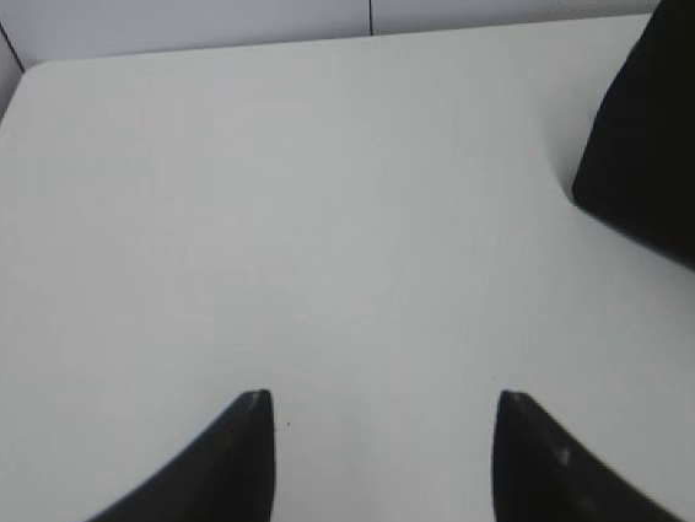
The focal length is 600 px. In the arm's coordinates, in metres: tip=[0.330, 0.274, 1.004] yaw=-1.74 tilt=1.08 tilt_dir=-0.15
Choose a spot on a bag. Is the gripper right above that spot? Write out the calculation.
Bag: at (685, 146)
Where the gripper would land: below the picture
Error right in the picture ~ 0.206 m
Error up in the picture ~ 0.293 m
Picture right, in the arm's axes = (cos(yaw), sin(yaw)) = (cos(-1.74), sin(-1.74)) = (-0.168, -0.986)
Picture up, in the arm's axes = (-sin(yaw), cos(yaw)) = (0.986, -0.168)
Move = error right * picture right + error up * picture up = 0.206 * (-0.168, -0.986) + 0.293 * (0.986, -0.168) = (0.254, -0.252) m
Target = tip + move = (0.330, 0.274) + (0.254, -0.252) = (0.584, 0.022) m
Distance to move = sqrt(0.254**2 + (-0.252)**2) = 0.358 m
Lined up (within 0.02 m)? 0.358 >= 0.02, so no
